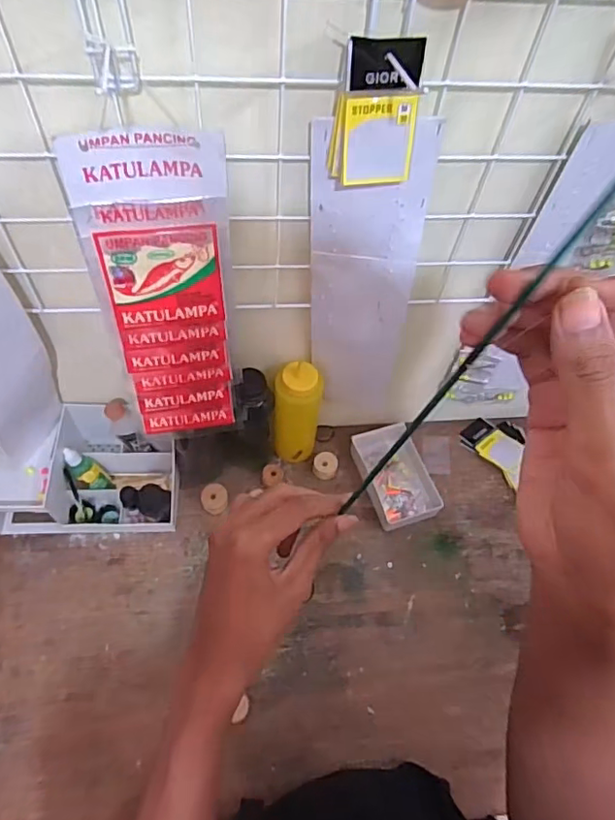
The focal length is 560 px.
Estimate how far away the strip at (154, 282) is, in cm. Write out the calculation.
Edge pixels: (137, 128), (168, 433)
True size ≈ 28.9 cm
Size in the image = √((168 − 137)² + (433 − 128)²) = 307 px
Distance from the camera = focal length × true size / size in the image = 560 × 28.9 / 307 = 52.7 cm
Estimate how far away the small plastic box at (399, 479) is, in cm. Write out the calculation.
Edge pixels: (374, 429), (416, 523)
True size ≈ 14.6 cm
Size in the image = √((416 − 374)² + (523 − 429)²) = 103 px
Distance from the camera = focal length × true size / size in the image = 560 × 14.6 / 103 = 79.4 cm
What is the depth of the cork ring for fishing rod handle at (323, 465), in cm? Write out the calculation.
Edge pixels: (325, 451), (325, 480)
True size ≈ 4.2 cm
Size in the image = 480 − 451 = 29 px
Distance from the camera = focal length × true size / size in the image = 560 × 4.2 / 29 = 81.1 cm
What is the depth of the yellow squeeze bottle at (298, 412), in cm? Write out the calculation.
Edge pixels: (299, 360), (297, 463)
True size ≈ 13.7 cm
Size in the image = √((299 − 297)² + (463 − 360)²) = 103 px
Distance from the camera = focal length × true size / size in the image = 560 × 13.7 / 103 = 74.5 cm
